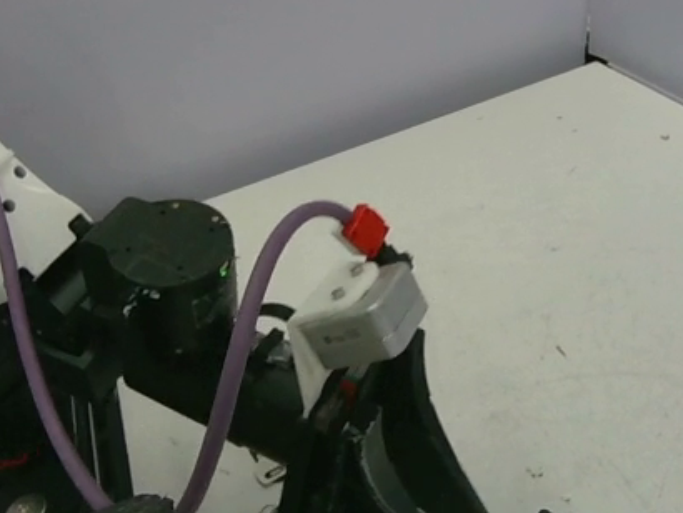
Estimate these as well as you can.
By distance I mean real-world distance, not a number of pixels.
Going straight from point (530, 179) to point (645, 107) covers 193 mm.
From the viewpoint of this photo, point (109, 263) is 290 mm away.
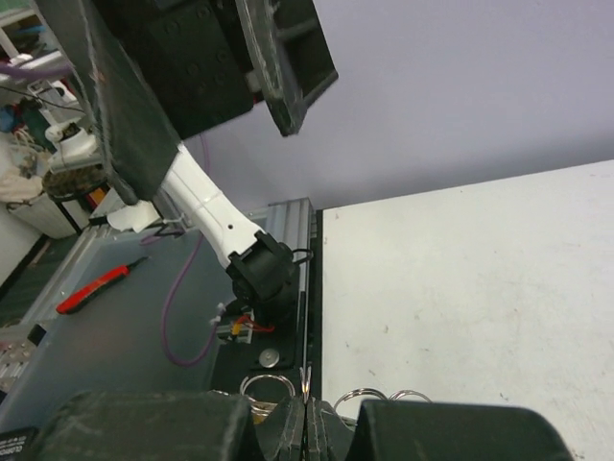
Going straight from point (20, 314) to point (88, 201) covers 741 mm.
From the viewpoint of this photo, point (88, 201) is 2131 mm away.
